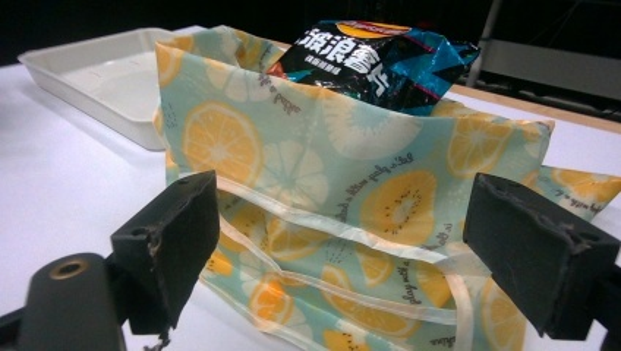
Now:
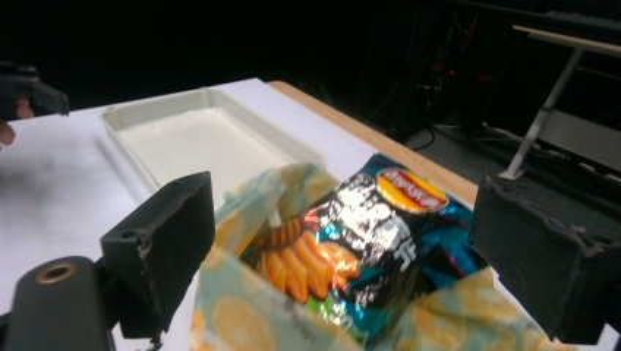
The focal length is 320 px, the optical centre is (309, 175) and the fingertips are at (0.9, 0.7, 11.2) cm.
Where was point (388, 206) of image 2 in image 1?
[353, 39]
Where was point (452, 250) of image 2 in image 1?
[423, 79]
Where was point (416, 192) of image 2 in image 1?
[378, 29]
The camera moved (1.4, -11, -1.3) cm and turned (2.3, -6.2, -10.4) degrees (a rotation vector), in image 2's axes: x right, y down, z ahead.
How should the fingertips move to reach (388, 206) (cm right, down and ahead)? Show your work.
Same point in image 1: (353, 39)
Lens distortion: small
Without the rotation = (353, 39) rotated by (-2.3, 6.2, 10.4) degrees = (411, 64)
Parallax in y = 64 - 206 = -142 px
Pixels from centre = 64 - 175 = -111 px
Depth = (focal length * move down - pixels from centre * move ahead) / parallax = (320 * (-11) - (-111) * (-1.3)) / (-142) = (-3520 - 144.3) / (-142) = -3664.3 / (-142) = 25.8 cm
Right of the camera = (x - centre x) * depth / focal length = (388 - 309) * 25.8 / 320 = 6.4 cm
Down from the camera = (y - centre y) * depth / focal length = (206 - 175) * 25.8 / 320 = 2.5 cm
From the fingertips = (right, down, depth) - fingertips = (6.4, 2.5, 25.8) - (0.9, 0.7, 11.2) = (5.5, 1.8, 14.6) cm
Would closing now pinch that exact spot? no
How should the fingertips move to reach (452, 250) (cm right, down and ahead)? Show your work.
Same point in image 1: (423, 79)
Lens distortion: small
Without the rotation = (423, 79) rotated by (-2.3, 6.2, 10.4) degrees = (477, 115)
Parallax in y = 115 - 250 = -135 px
Pixels from centre = 115 - 175 = -60 px
Depth = (focal length * move down - pixels from centre * move ahead) / parallax = (320 * (-11) - (-60) * (-1.3)) / (-135) = (-3520 - 78) / (-135) = -3598 / (-135) = 26.7 cm
Right of the camera ≈ 12.0 cm
Down from the camera ≈ 6.4 cm
From the fingertips = (right, down, depth) - fingertips = (12.0, 6.4, 26.7) - (0.9, 0.7, 11.2) = (11.1, 5.7, 15.5) cm
Would closing now pinch that exact spot? no
